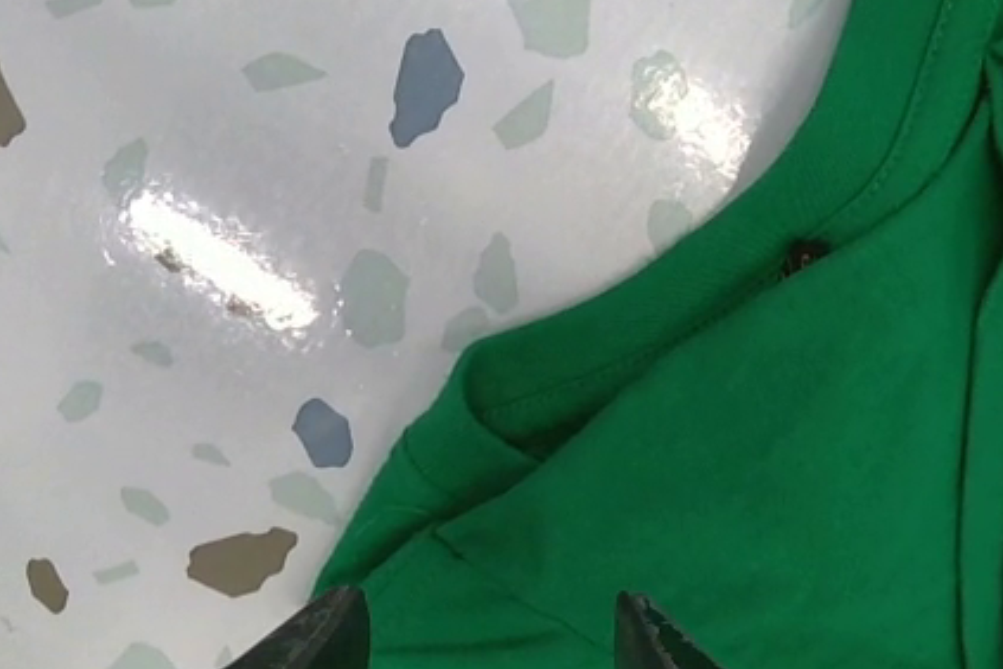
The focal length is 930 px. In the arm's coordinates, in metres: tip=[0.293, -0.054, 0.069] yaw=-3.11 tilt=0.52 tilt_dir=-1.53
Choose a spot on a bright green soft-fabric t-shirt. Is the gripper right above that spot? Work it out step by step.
Bright green soft-fabric t-shirt: at (942, 478)
Where the gripper would land: (497, 503)
Gap right in the picture ~ 0.094 m
Gap up in the picture ~ 0.005 m
Picture right, in the arm's axes = (cos(yaw), sin(yaw)) = (cos(-3.11), sin(-3.11)) = (-1.000, -0.032)
Picture up, in the arm's axes = (-sin(yaw), cos(yaw)) = (0.032, -1.000)
Move = gap right * picture right + gap up * picture up = 0.094 * (-1.000, -0.032) + 0.005 * (0.032, -1.000) = (-0.094, -0.008) m
Target = tip + move = (0.293, -0.054) + (-0.094, -0.008) = (0.199, -0.062) m
Distance to move = sqrt((-0.094)**2 + (-0.008)**2) = 0.094 m
Lined up (within 0.02 m)? 0.094 >= 0.02, so no
